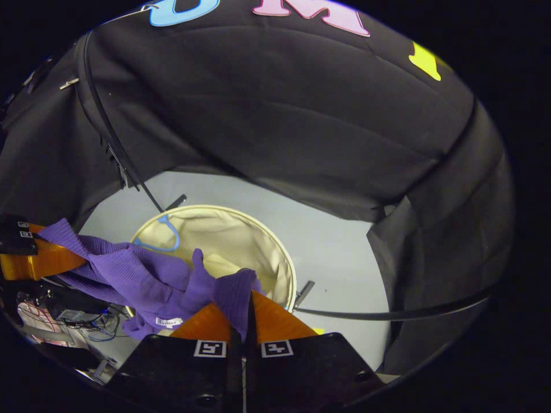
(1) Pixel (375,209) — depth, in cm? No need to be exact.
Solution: Around 94 cm
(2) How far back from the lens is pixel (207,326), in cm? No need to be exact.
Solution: Around 8 cm
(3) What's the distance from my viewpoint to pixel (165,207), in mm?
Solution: Around 874 mm
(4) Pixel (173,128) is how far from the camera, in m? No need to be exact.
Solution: Around 0.71 m
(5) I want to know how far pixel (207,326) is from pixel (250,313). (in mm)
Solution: Around 33 mm
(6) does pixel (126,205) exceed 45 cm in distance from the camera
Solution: Yes
